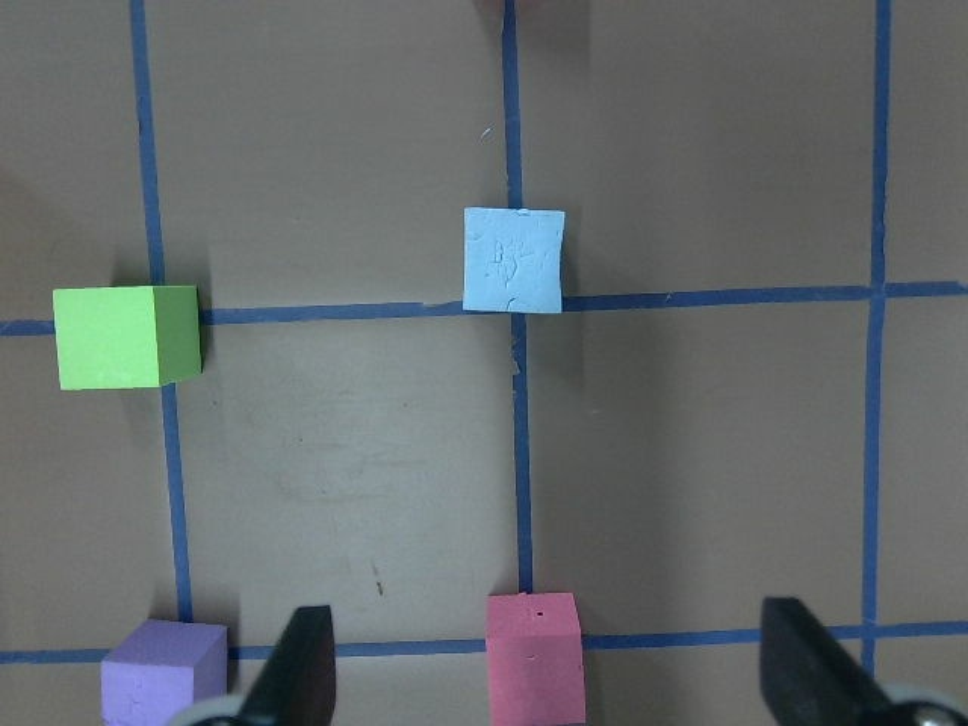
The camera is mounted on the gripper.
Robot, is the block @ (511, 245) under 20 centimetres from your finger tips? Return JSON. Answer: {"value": false}
